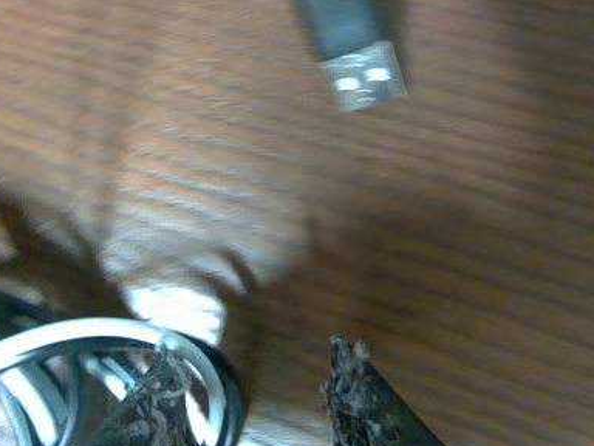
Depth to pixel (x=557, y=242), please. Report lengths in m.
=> Relative to the camera, pixel (x=557, y=242) sits at a depth of 0.104 m.
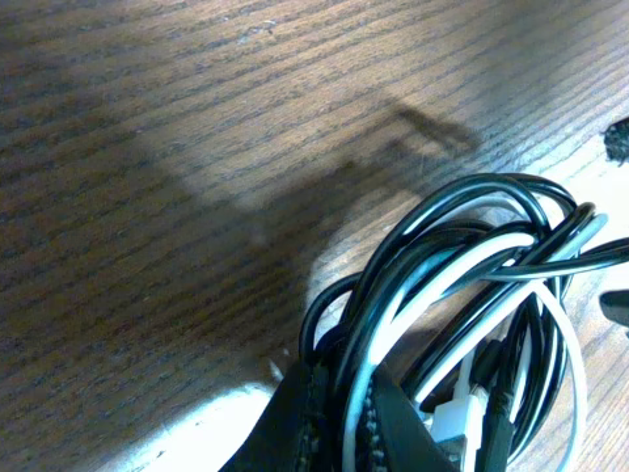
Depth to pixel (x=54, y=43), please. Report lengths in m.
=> Relative to the camera, pixel (x=54, y=43) sits at a depth of 0.075 m.
